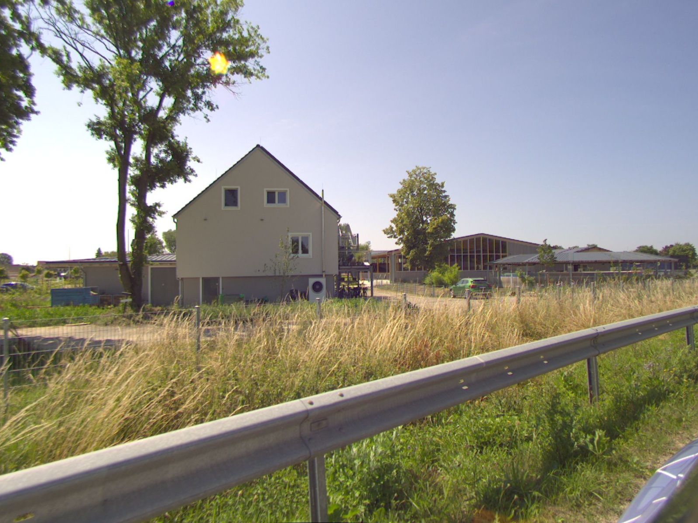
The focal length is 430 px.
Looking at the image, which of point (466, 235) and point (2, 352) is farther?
point (466, 235)

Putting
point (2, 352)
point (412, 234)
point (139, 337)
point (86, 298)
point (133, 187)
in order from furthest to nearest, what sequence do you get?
point (412, 234) > point (86, 298) > point (133, 187) > point (139, 337) > point (2, 352)

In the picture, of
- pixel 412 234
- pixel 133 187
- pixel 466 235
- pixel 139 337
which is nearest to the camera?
pixel 139 337

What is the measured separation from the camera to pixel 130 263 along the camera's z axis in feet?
70.4

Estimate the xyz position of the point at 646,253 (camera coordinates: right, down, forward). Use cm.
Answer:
(2916, -84, 4441)

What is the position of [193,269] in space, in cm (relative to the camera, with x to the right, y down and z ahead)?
(-1026, 55, 2807)

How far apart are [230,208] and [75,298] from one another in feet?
35.0

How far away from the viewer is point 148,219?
2250cm

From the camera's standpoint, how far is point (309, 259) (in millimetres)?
29391

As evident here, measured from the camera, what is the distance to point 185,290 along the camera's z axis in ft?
92.8

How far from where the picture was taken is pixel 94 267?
92.4 feet

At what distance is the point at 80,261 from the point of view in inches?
1080

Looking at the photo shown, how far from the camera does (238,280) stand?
2886 cm

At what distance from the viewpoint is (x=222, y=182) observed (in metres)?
28.5

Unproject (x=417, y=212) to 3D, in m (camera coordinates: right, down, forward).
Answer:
(8.55, -5.96, 54.95)

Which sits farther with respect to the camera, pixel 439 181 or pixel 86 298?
pixel 439 181

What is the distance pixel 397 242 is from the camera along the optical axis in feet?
184

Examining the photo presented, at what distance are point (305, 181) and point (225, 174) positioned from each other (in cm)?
536

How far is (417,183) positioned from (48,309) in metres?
41.6

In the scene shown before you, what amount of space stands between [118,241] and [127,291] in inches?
95.2

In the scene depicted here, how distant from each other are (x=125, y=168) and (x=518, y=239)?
2542 inches

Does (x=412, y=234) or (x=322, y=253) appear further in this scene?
(x=412, y=234)

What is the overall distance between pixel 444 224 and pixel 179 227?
1350 inches
